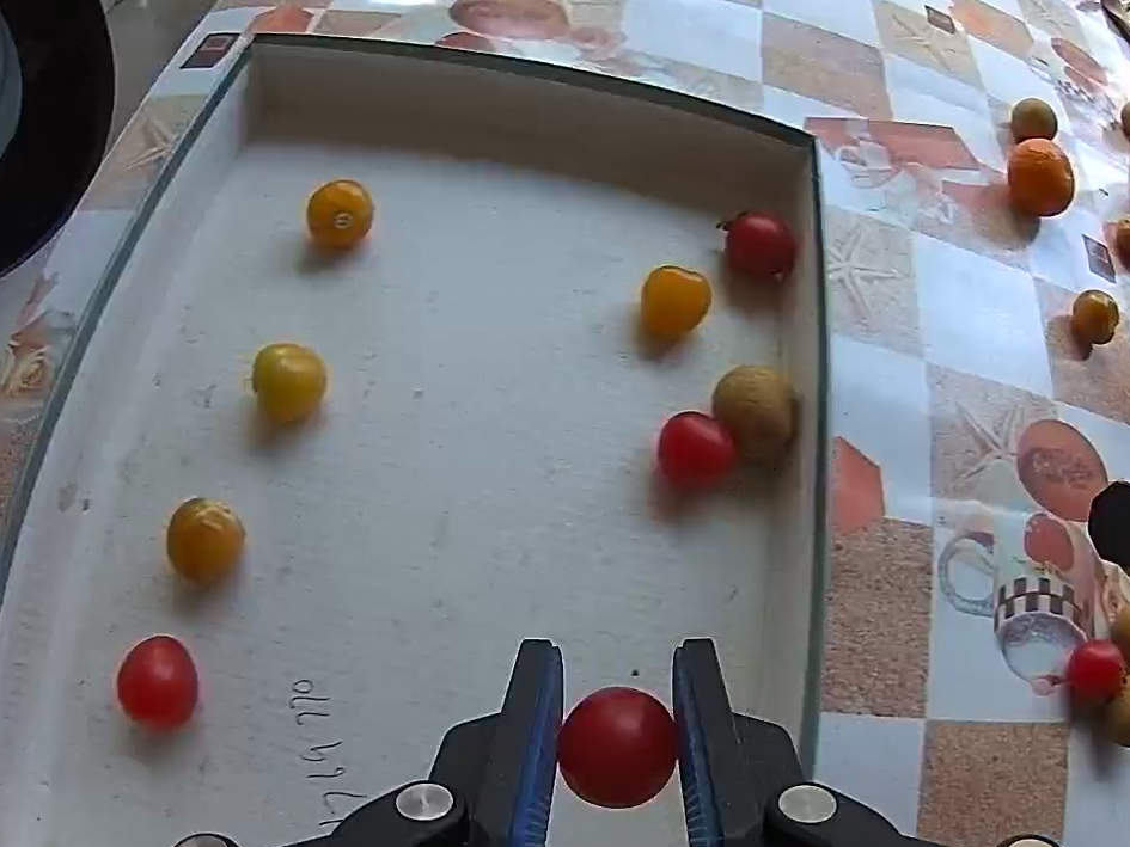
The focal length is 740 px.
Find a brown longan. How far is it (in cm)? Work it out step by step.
Pixel: (756, 412)
Endpoints: (732, 368), (785, 452)
Apparent size = sqrt((785 - 732)^2 + (452 - 368)^2) = 99 px
True size ≈ 2.8 cm
Depth = focal length * true size / apparent size = 740 * 2.8 / 99 = 20.9 cm
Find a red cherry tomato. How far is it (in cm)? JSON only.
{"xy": [615, 747], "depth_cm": 11.0}
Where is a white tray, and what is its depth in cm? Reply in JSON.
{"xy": [421, 564], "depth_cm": 18.9}
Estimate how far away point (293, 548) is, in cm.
18.4
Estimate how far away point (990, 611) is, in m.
0.223
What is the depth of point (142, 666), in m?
0.148
